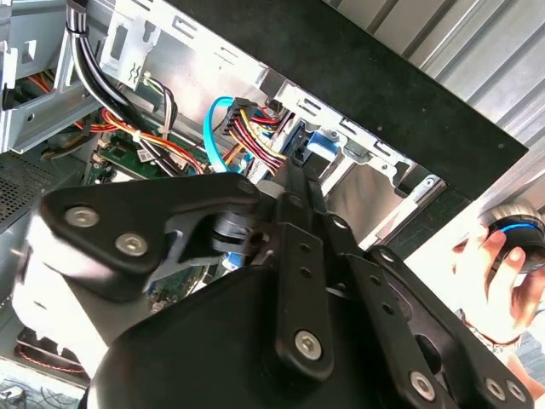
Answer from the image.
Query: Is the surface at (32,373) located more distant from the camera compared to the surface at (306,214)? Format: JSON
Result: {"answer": true}
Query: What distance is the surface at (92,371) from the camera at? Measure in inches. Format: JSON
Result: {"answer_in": 2.6}
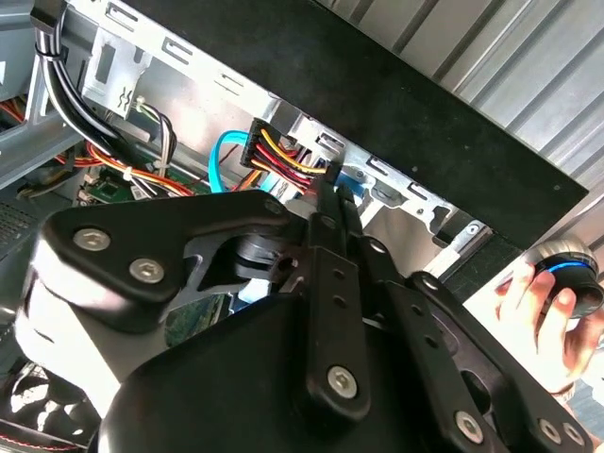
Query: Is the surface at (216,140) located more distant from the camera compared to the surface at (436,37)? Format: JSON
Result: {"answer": true}
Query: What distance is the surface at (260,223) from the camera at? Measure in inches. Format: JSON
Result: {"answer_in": 4.2}
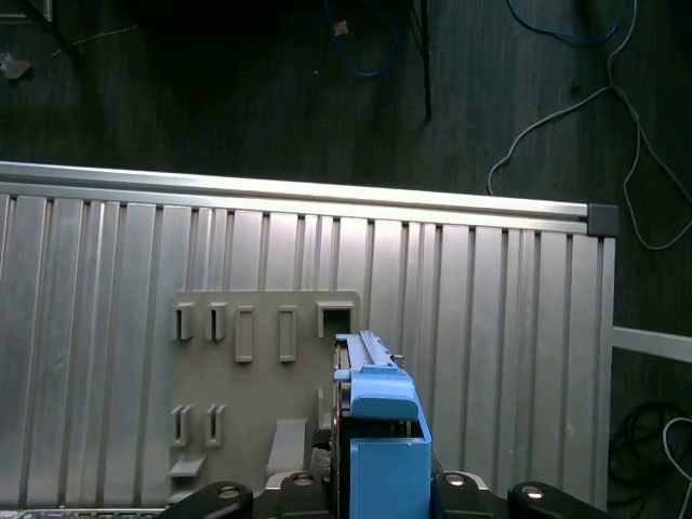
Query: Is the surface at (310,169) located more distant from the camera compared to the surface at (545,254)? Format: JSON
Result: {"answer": true}
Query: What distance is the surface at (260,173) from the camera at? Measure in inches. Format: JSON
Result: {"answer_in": 52.1}
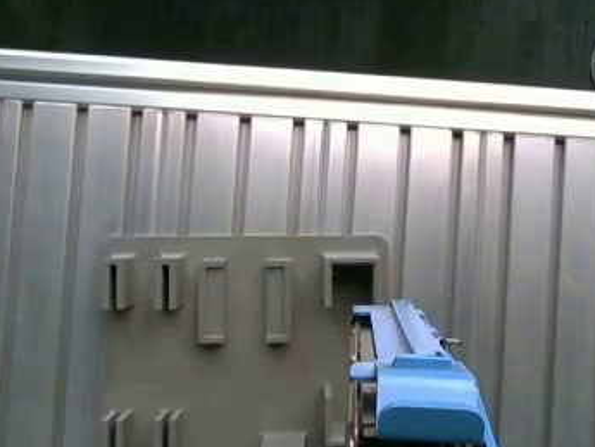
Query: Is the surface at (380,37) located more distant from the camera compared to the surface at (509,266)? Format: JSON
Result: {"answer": true}
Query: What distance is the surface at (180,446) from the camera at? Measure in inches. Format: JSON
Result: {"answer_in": 19.8}
